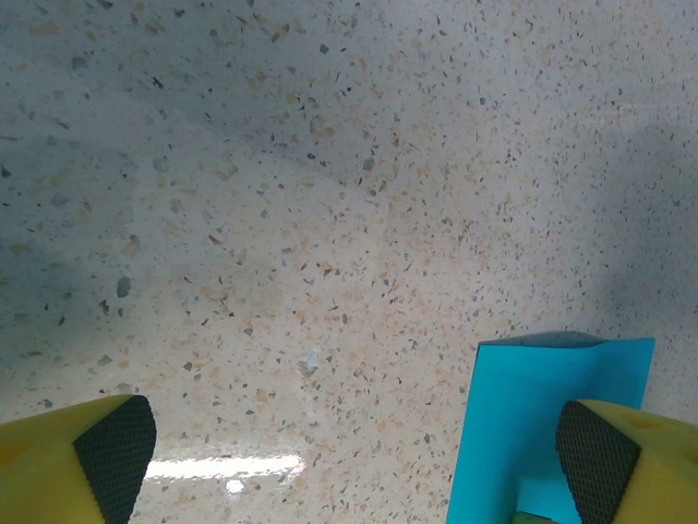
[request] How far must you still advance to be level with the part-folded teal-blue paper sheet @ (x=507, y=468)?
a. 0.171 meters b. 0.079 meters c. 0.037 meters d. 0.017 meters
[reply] b.
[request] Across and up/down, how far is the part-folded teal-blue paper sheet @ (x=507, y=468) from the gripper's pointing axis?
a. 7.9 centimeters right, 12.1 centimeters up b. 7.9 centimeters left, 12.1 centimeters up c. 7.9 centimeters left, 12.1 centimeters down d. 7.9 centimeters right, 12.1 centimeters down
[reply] d.
